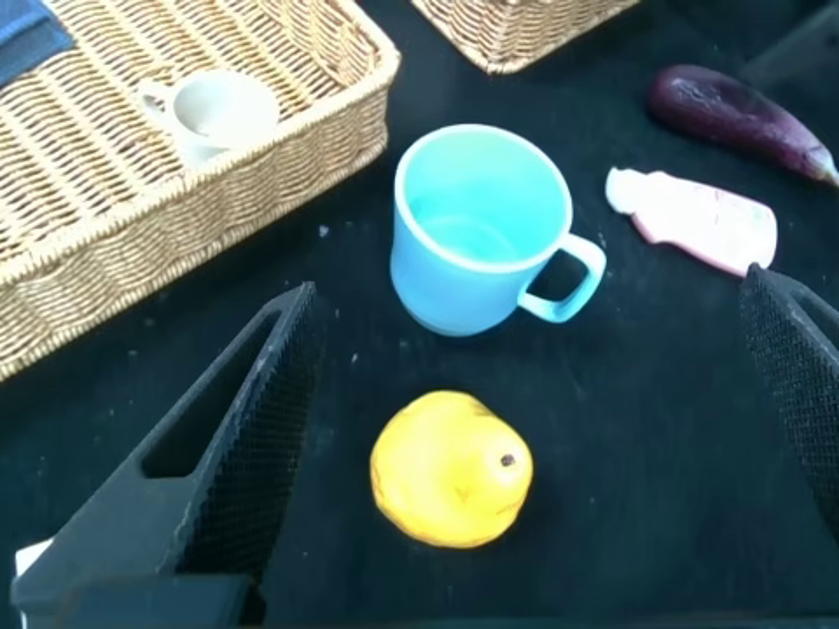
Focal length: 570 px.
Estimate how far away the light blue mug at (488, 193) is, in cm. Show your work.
Real size ~ 9.4 cm
Edge pixels: (479, 126), (505, 316)
Apparent size = sqrt((505 - 479)**2 + (316 - 126)**2) = 192 px
Distance from the camera = focal length * real size / apparent size = 570 * 9.4 / 192 = 27.9 cm
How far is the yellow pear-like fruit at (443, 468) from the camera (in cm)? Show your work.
Real size ~ 7.0 cm
Edge pixels: (388, 423), (511, 523)
Apparent size = sqrt((511 - 388)**2 + (523 - 423)**2) = 159 px
Distance from the camera = focal length * real size / apparent size = 570 * 7.0 / 159 = 25.1 cm
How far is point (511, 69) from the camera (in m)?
0.418
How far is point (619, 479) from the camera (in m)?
0.308
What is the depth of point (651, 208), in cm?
36.8
